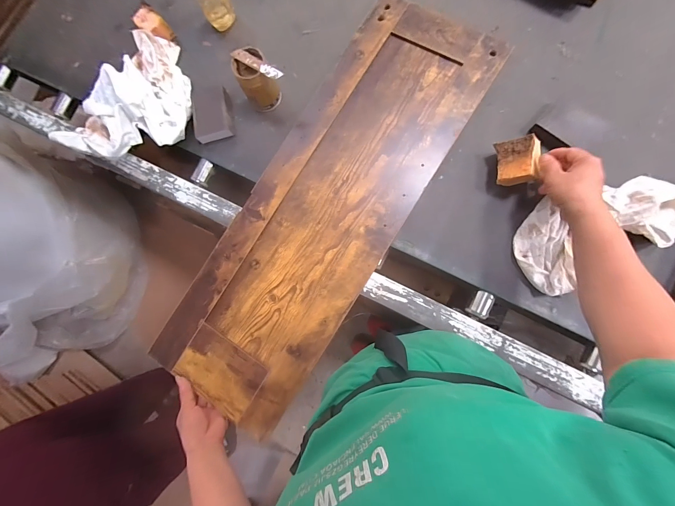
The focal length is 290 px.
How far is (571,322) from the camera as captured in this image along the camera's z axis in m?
0.458

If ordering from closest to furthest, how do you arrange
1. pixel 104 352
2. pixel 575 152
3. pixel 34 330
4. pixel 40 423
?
pixel 575 152 → pixel 40 423 → pixel 34 330 → pixel 104 352

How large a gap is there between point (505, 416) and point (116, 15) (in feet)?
3.190

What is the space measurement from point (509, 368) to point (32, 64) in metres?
1.123

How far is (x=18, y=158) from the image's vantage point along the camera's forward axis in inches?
38.93

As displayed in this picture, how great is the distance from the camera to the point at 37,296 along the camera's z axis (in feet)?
3.489

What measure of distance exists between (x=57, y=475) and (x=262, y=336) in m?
0.474

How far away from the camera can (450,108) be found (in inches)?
20.30

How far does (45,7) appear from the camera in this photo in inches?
25.41

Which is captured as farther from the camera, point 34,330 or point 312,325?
point 34,330

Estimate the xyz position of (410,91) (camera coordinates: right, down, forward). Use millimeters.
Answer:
(136, -302, 533)

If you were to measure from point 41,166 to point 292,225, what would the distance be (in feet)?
3.795

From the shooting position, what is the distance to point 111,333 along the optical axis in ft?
4.240

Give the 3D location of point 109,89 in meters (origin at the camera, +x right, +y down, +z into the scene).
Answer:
(-0.416, -0.299, 0.522)

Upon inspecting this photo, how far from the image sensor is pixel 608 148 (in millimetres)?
473

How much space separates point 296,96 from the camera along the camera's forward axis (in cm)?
56.0

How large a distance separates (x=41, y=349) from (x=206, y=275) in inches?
46.93

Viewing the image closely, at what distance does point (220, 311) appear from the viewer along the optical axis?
52.5cm

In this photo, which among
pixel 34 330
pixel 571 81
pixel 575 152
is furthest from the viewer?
pixel 34 330

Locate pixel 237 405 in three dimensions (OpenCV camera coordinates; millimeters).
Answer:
(-175, 267, 500)

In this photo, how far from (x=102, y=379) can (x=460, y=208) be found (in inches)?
57.88
